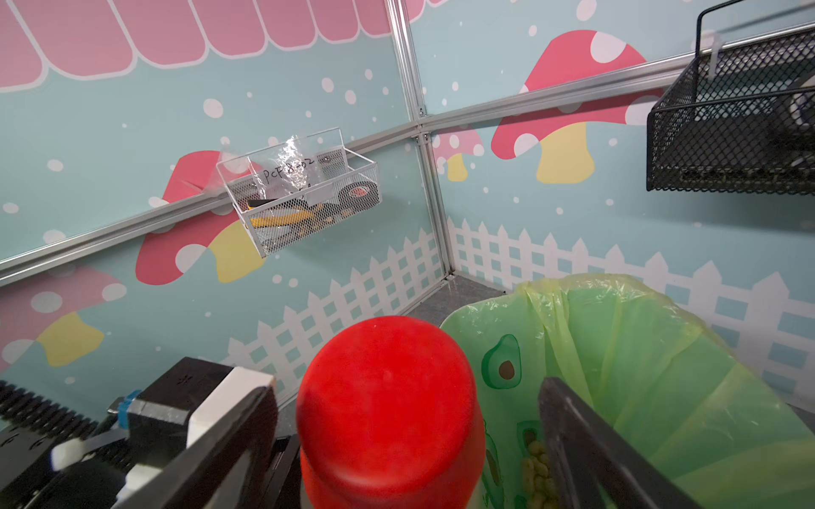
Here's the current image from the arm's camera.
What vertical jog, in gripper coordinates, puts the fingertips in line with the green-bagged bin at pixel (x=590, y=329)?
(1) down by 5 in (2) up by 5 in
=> (1) down by 5 in
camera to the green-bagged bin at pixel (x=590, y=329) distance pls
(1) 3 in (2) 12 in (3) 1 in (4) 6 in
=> (2) 12 in
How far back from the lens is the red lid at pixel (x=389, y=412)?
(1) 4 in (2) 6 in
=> (1) 4 in
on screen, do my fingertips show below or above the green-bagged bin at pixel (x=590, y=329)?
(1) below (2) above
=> (1) below
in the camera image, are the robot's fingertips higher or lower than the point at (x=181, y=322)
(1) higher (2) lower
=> (2) lower
